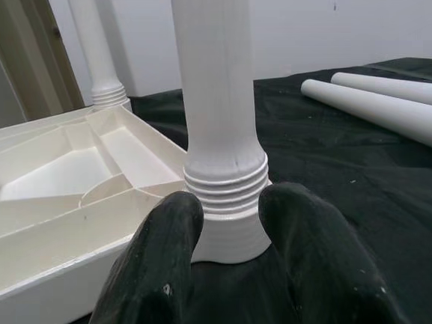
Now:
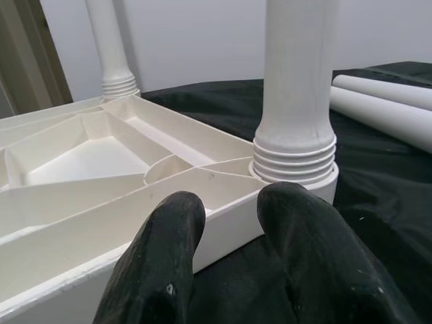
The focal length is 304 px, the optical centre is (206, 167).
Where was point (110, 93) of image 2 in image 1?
[99, 103]
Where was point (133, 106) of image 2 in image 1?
[120, 116]
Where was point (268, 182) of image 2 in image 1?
hidden
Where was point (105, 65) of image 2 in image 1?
[93, 76]
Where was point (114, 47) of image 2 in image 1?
[102, 59]
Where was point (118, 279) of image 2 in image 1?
on the gripper
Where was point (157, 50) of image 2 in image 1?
[152, 58]
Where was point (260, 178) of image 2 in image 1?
hidden
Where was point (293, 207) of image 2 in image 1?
on the gripper
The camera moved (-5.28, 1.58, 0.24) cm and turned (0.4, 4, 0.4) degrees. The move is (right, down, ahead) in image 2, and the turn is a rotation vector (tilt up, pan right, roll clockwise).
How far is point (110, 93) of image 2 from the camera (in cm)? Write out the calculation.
Match in image 1: (99, 103)
Lens distortion: small
With the camera's turn undone = (99, 103) rotated by (-0.4, -4, -0.4) degrees = (74, 104)
Disparity in x = 74 − 110 = -36 px
Pixels from centre = 74 − 206 = -132 px
Depth = (focal length × move right − pixels from centre × move ahead) / disparity = (304 × (-5.28) − (-132) × 0.24) / (-36) = (-1605.12 − (-31.68)) / (-36) = -1573.44 / (-36) = 43.7 cm
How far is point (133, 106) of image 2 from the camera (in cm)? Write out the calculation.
Match in image 1: (120, 116)
Lens distortion: small
With the camera's turn undone = (120, 116) rotated by (-0.4, -4, -0.4) degrees = (96, 118)
Disparity in x = 96 − 133 = -37 px
Pixels from centre = 96 − 206 = -110 px
Depth = (focal length × move right − pixels from centre × move ahead) / disparity = (304 × (-5.28) − (-110) × 0.24) / (-37) = (-1605.12 − (-26.4)) / (-37) = -1578.72 / (-37) = 42.7 cm
